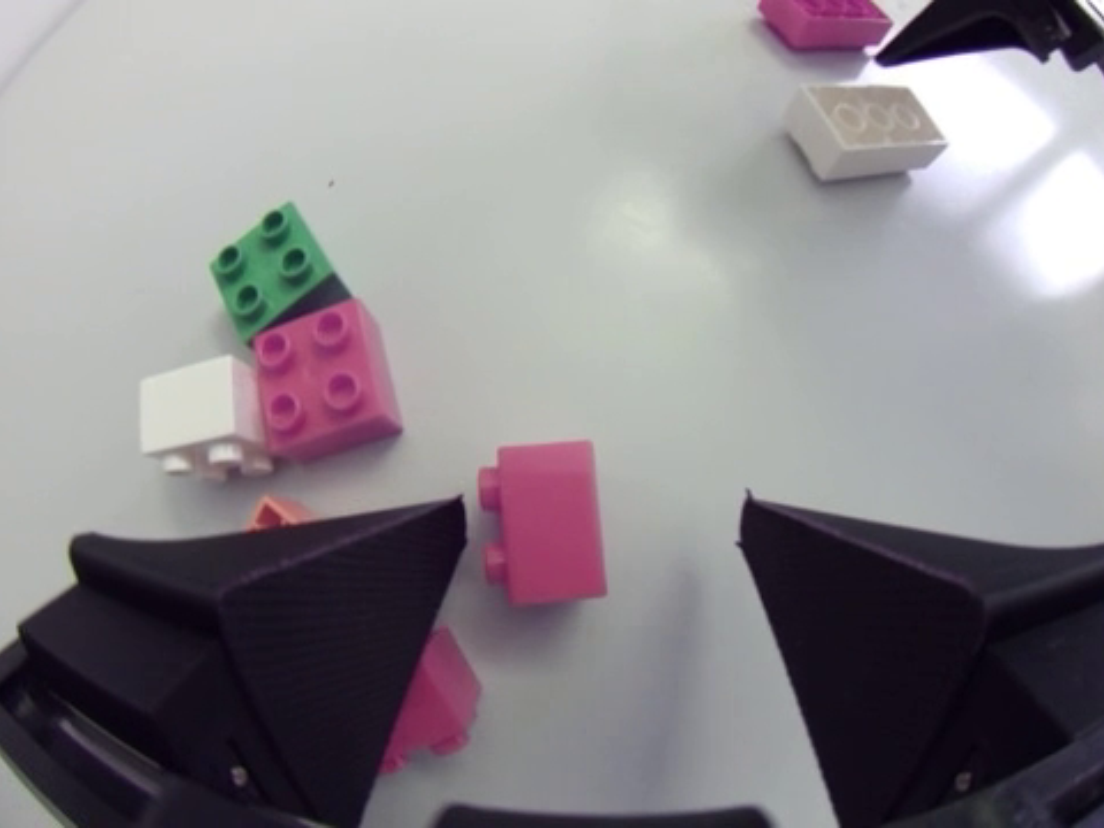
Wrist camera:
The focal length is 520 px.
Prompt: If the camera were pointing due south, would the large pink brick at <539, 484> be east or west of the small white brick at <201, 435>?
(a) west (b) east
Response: a

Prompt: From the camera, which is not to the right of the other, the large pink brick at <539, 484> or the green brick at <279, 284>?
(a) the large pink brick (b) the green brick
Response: b

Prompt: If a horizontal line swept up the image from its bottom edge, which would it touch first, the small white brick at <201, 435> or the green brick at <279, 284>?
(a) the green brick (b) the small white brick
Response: b

